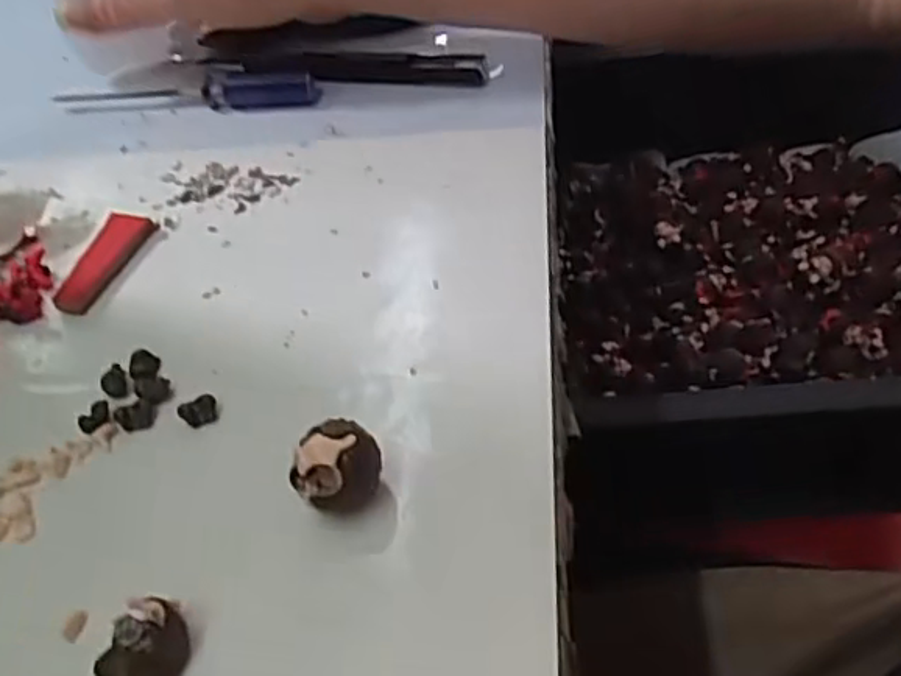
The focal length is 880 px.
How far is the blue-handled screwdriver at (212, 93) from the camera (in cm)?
40.4
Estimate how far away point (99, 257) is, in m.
0.328
